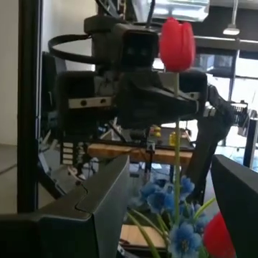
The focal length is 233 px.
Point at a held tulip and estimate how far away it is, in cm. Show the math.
Position in the image: (176, 43)
Endpoints: (159, 45), (195, 45)
Size in pixels = 195 - 159 = 36 px
True size ≈ 3.1 cm
Distance = focal length · true size / size in pixels = 233 · 3.1 / 36 = 20.1 cm
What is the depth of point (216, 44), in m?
4.481
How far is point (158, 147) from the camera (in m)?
1.685
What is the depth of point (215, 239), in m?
0.193
